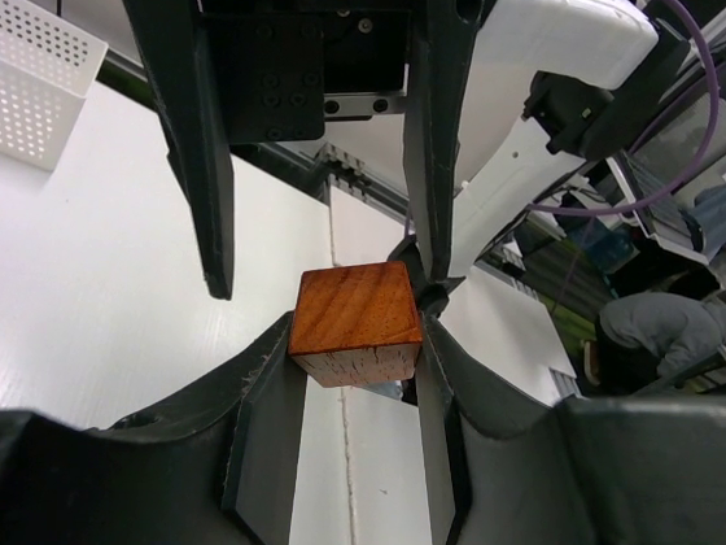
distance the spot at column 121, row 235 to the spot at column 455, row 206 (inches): 14.0
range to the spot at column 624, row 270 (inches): 145.6
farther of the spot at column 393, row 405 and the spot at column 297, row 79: spot at column 393, row 405
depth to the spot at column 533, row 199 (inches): 20.1
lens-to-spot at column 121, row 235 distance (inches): 21.3
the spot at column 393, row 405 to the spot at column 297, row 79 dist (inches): 20.0
